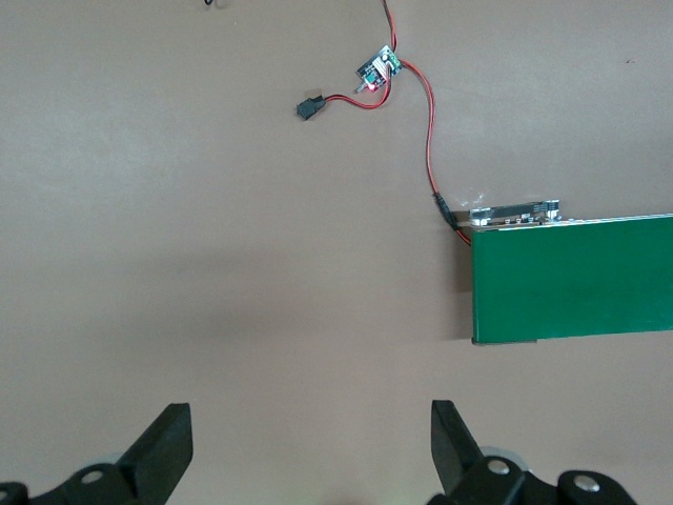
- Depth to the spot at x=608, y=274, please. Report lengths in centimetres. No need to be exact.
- The spot at x=608, y=274 sits about 50 centimetres away.
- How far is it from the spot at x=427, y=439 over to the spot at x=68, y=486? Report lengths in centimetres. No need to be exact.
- Close to 62 centimetres.
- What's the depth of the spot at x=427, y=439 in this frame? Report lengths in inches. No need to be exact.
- Roughly 25 inches from the viewpoint.
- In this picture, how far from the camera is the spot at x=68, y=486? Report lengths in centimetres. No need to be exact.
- Depth: 10 centimetres.
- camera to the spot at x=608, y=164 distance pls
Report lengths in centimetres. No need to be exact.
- It's roughly 55 centimetres from the lens.
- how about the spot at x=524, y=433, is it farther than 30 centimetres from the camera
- yes
